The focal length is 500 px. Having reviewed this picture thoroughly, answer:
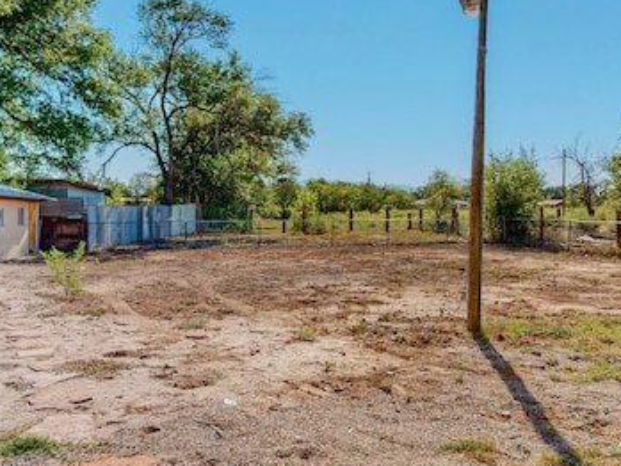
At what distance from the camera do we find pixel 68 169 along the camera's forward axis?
811 inches

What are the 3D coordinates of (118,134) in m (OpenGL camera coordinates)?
(-9.09, 4.81, -24.91)

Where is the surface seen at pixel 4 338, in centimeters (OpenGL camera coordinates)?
(-348, -121, -618)

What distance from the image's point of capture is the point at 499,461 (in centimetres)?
286

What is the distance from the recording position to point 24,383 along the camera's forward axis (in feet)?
15.0

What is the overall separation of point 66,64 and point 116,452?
1854 cm

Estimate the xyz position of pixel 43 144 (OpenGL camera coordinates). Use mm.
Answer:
(-9858, 3343, -19696)

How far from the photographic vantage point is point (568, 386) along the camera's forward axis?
4102 millimetres

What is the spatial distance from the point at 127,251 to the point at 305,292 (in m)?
10.7

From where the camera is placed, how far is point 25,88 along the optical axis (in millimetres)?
18428

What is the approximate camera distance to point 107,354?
17.9ft

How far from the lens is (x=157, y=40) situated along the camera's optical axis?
948 inches

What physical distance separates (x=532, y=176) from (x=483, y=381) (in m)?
15.4

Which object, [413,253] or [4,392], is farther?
[413,253]

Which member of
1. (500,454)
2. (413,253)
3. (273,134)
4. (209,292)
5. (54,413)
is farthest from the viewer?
(273,134)

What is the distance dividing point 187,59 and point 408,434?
80.4 feet

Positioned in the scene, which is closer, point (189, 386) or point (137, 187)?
point (189, 386)

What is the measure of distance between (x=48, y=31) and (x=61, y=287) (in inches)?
460

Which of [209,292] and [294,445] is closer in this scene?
[294,445]

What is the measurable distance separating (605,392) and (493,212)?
1537 centimetres

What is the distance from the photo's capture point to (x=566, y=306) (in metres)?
7.40

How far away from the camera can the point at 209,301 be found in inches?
339

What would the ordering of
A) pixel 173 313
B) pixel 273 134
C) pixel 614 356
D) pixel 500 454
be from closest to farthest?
pixel 500 454
pixel 614 356
pixel 173 313
pixel 273 134
